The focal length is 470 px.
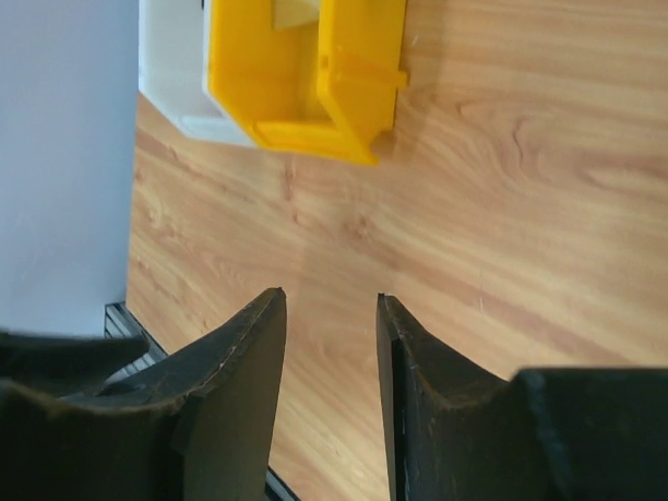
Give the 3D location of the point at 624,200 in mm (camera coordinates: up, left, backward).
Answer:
(25, -145, -227)

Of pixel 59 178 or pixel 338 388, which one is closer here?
pixel 338 388

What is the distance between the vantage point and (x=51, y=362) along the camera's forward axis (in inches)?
11.75

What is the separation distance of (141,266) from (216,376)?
2.042ft

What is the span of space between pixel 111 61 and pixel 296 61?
1.213 feet

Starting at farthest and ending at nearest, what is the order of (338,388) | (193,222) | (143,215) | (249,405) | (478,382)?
(143,215)
(193,222)
(338,388)
(249,405)
(478,382)

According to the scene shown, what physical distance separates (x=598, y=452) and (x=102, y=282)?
80.0 cm

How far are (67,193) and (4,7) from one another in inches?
9.02

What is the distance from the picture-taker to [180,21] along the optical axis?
1.364 feet

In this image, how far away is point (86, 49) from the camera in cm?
59.2

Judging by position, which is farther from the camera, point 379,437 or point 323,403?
point 323,403

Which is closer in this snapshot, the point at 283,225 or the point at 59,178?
the point at 283,225

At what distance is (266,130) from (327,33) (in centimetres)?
11.4

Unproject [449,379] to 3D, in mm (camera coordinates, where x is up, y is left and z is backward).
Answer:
(-22, -19, -78)

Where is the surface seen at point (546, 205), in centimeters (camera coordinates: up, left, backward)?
(2.5, -11.7, -25.4)

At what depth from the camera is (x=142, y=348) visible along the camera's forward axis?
33.2cm

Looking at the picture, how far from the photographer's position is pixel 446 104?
0.957 feet

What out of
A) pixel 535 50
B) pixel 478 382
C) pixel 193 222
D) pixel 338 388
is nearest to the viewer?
pixel 478 382

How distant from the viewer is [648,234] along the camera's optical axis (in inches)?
8.69

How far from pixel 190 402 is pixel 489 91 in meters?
0.26

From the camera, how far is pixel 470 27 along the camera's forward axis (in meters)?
0.27

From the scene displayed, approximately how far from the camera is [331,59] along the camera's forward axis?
253 mm

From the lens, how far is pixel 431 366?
85 mm
